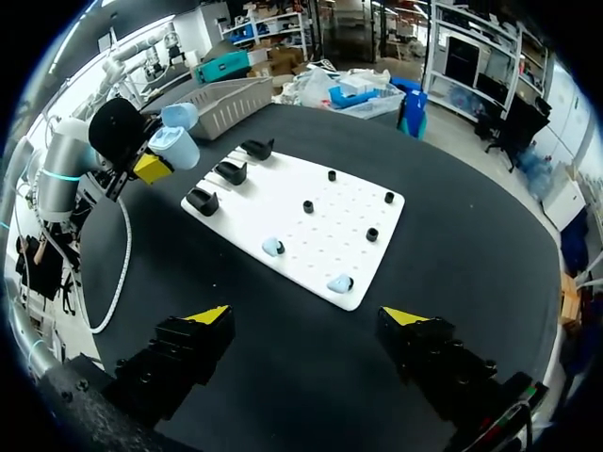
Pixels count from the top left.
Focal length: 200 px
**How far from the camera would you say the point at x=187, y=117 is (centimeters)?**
10.2 centimeters.

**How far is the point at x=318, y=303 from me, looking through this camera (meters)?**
0.189 meters.

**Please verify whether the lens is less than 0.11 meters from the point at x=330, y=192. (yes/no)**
No.

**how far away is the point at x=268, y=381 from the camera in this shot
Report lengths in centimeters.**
15.3 centimeters.

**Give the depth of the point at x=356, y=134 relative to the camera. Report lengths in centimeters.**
33.0 centimeters.

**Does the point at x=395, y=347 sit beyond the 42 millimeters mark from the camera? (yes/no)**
Yes.

